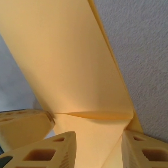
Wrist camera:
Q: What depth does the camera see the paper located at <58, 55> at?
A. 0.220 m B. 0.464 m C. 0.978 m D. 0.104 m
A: D
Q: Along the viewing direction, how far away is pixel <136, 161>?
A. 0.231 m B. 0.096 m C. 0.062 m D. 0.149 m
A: C
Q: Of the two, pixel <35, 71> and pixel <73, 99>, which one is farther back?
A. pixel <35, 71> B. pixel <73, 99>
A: A
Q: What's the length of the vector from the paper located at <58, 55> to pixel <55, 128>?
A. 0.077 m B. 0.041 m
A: A
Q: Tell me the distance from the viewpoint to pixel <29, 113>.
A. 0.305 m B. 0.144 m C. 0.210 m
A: B
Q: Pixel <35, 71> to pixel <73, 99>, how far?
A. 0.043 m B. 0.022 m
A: A
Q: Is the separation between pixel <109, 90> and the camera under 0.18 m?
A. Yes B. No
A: A
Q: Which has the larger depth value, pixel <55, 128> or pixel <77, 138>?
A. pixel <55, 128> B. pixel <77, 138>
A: A
